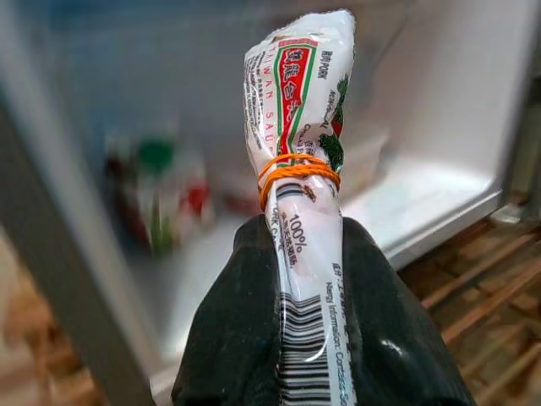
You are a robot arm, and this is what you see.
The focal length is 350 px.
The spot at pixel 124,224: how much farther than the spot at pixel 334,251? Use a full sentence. The difference in camera distance, the spot at pixel 124,224 minus the spot at pixel 334,251, is 21.9 centimeters.
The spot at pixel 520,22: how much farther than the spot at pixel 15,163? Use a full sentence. The difference in camera distance, the spot at pixel 520,22 minus the spot at pixel 15,163, is 15.8 centimeters.
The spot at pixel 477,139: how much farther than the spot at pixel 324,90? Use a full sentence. The difference in camera distance, the spot at pixel 477,139 minus the spot at pixel 324,90, is 26.5 centimeters.
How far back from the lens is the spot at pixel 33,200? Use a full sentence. Relative to the camera, the spot at pixel 33,200 sits at a depth of 14.5 centimeters.
